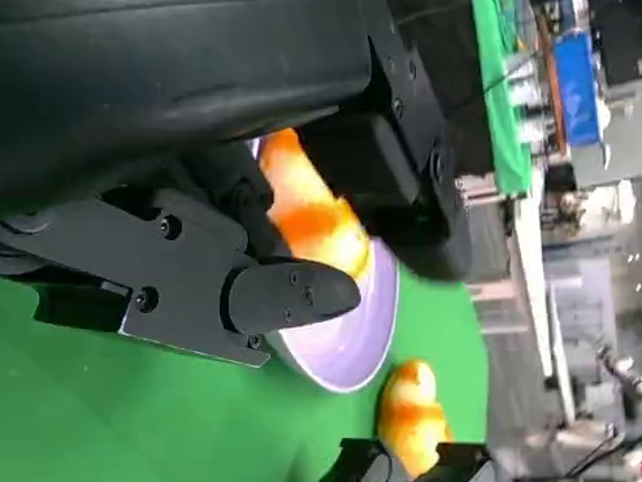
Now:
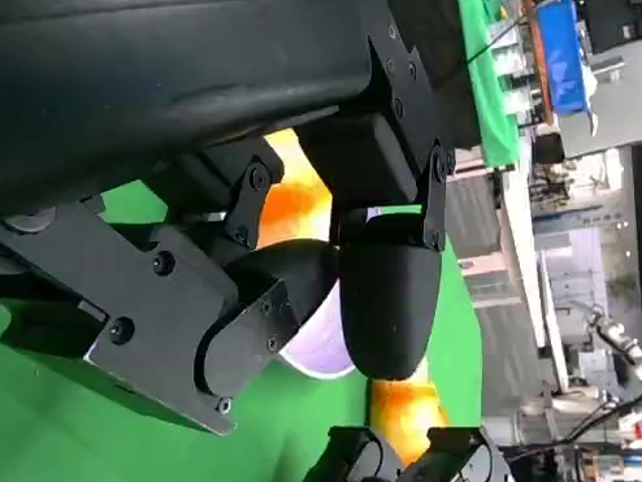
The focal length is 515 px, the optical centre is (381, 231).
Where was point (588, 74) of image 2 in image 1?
[601, 107]
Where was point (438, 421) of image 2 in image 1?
[445, 439]
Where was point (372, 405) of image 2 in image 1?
[380, 426]
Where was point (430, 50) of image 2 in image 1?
[448, 79]
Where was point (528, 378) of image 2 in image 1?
[533, 409]
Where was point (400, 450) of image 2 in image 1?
[408, 465]
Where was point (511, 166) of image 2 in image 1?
[523, 194]
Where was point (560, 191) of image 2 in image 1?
[571, 221]
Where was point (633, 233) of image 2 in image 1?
out of view
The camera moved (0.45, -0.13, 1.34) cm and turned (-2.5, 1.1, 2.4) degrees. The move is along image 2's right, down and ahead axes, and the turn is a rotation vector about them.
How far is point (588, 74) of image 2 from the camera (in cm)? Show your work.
Match in image 1: (601, 107)
Lens distortion: small
With the camera's turn undone = (601, 107) rotated by (2.5, -1.1, -2.4) degrees = (586, 75)
Parallax in x = 586 - 588 = -2 px, too small to triangulate
Estimated depth ≈ 114.5 cm
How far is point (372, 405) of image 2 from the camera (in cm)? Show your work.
Match in image 1: (380, 426)
Lens distortion: small
With the camera's turn undone = (380, 426) rotated by (2.5, -1.1, -2.4) degrees = (378, 401)
Parallax in x = 378 - 372 = 6 px, too small to triangulate
Estimated depth ≈ 37.2 cm
